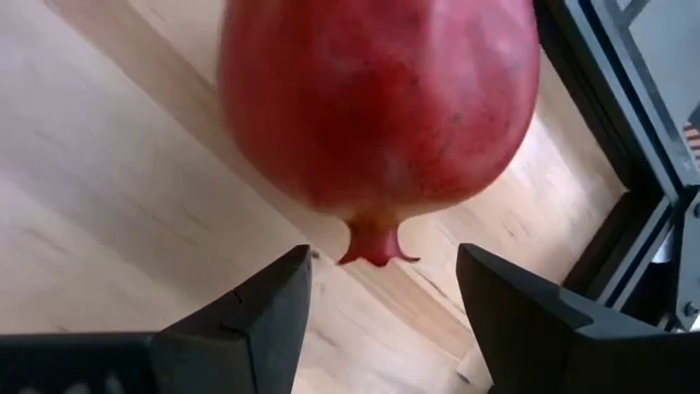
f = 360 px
Prompt: Quick one: depth of the spot at (x=325, y=60)?
[a] 0.9 centimeters
[b] 1.8 centimeters
[c] 3.4 centimeters
[d] 6.7 centimeters
Response: [d] 6.7 centimeters

Prompt: Between the spot at (x=458, y=368) and the spot at (x=209, y=251), how far is it?
[a] 28.4 centimeters
[b] 13.3 centimeters
[c] 19.4 centimeters
[d] 41.7 centimeters
Response: [b] 13.3 centimeters

Prompt: The spot at (x=458, y=368) — depth?
[a] 37.7 centimeters
[b] 174.7 centimeters
[c] 81.2 centimeters
[d] 17.5 centimeters
Response: [d] 17.5 centimeters

